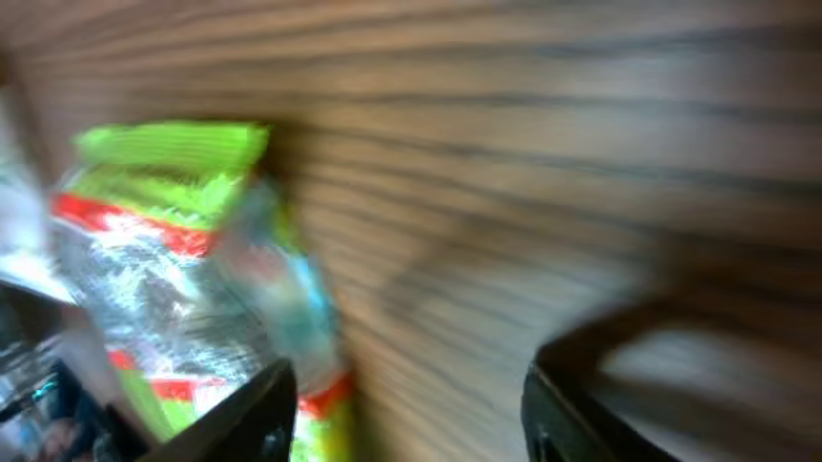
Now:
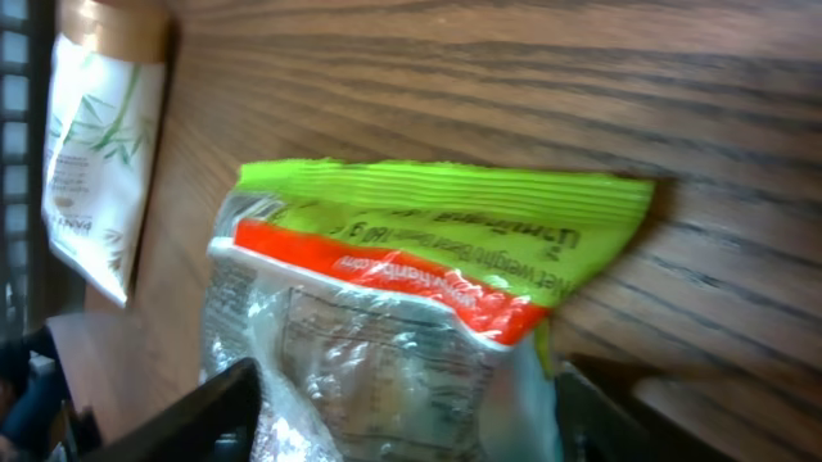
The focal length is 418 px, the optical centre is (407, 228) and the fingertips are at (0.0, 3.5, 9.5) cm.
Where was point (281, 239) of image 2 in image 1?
[74, 203]
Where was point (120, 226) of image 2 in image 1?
[36, 240]
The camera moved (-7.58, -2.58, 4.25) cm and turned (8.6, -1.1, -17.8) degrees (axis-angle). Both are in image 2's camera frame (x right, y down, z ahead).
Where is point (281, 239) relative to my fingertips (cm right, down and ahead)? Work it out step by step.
In image 1: (74, 203)
Lens distortion: small
With the camera's turn undone = (74, 203) rotated by (-8.6, 1.1, 17.8) degrees = (105, 168)
Disparity in x = 105 − 281 = -176 px
Pixels from centre = 105 − 407 = -302 px
Depth = (focal length × move right − pixels from centre × move ahead) ÷ disparity = (418 × (-7.58) − (-302) × 4.25) ÷ (-176) = (-3168.44 − (-1283.5)) ÷ (-176) = -1884.94 ÷ (-176) = 10.7 cm
Right of the camera = (x − centre x) × depth ÷ focal length = (281 − 407) × 10.7 ÷ 418 = -3.2 cm
Down from the camera = (y − centre y) × depth ÷ focal length = (239 − 228) × 10.7 ÷ 418 = 0.3 cm
From the fingertips = (right, down, depth) − fingertips = (-3.2, 0.3, 10.7) − (0.0, 3.5, 9.5) = (-3.2, -3.2, 1.2) cm
Between the fingers? no
